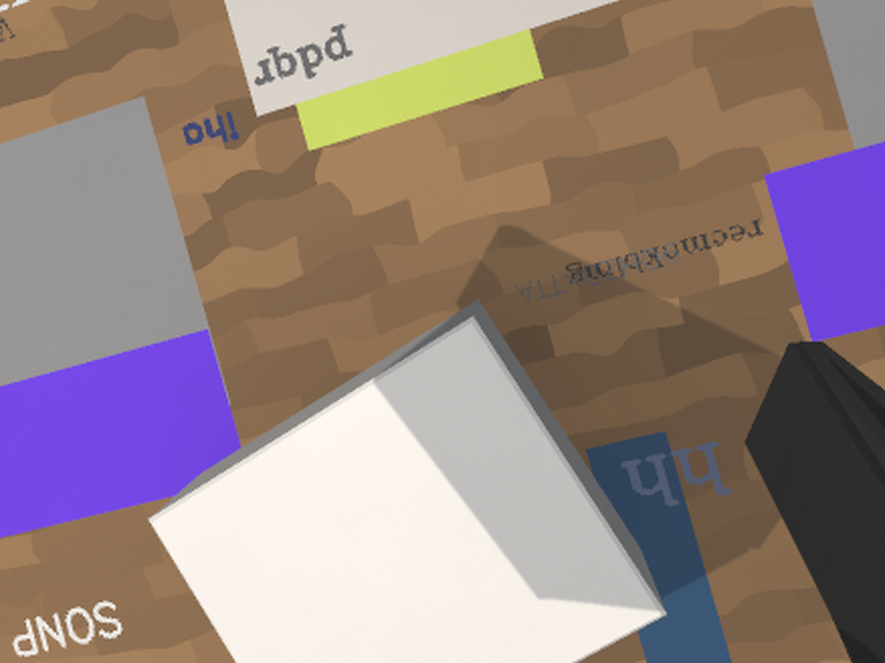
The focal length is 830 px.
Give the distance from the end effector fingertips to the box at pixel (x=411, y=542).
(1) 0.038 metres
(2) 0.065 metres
2
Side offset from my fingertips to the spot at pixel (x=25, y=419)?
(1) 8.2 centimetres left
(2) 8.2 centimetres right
1
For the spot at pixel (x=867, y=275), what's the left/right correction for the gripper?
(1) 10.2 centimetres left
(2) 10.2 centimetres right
2
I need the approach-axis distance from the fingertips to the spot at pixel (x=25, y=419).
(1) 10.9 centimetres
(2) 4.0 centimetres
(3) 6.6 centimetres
3
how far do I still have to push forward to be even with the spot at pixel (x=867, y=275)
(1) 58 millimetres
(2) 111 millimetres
1
